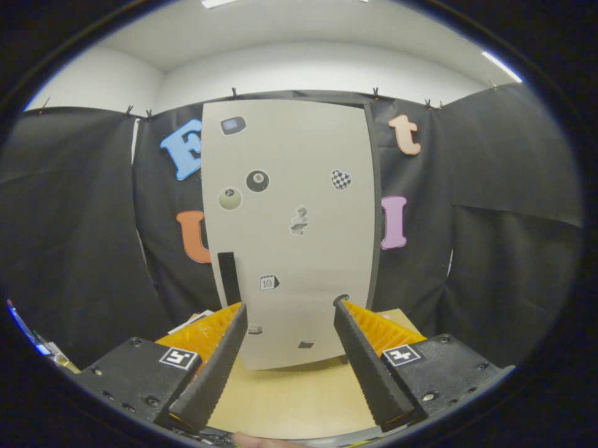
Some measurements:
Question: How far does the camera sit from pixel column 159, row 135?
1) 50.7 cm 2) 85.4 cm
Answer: 2) 85.4 cm

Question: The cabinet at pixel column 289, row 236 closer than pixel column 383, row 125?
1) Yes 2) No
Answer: 1) Yes

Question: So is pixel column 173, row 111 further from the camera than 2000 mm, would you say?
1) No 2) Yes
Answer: 1) No

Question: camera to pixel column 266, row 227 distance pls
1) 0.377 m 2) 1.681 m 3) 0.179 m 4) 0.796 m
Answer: 1) 0.377 m

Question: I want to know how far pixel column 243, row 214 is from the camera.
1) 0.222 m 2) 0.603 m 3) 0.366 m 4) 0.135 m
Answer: 3) 0.366 m

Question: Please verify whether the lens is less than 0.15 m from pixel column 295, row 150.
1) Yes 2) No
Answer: 2) No

